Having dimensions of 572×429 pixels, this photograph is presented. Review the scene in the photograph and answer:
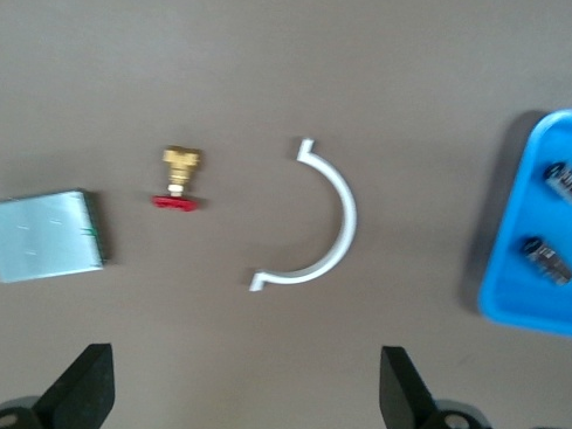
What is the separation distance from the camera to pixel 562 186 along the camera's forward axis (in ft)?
1.711

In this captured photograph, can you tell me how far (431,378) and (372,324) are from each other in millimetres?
116

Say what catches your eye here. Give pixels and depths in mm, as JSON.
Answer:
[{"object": "valve", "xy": [178, 175], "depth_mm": 522}, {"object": "clip", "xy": [350, 220], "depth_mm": 541}, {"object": "box", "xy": [39, 236], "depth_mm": 532}]

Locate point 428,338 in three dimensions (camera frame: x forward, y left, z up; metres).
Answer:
(0.607, -0.188, -0.163)

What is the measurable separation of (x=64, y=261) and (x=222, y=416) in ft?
1.005

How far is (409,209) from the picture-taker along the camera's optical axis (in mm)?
560

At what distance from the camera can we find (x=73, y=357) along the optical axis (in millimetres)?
618

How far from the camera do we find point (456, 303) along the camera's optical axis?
59.4 centimetres

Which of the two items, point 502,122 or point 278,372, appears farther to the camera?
point 278,372

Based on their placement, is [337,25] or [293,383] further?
[293,383]

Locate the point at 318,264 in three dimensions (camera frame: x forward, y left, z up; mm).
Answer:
(567, -40, -62)

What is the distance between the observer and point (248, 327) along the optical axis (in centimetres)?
60.4

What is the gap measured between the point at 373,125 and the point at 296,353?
315 mm

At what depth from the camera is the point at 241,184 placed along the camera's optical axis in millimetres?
552

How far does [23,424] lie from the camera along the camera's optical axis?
103 millimetres

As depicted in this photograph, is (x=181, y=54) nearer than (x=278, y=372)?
Yes

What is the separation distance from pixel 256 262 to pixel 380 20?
323 mm

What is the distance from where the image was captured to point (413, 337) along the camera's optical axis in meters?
0.608
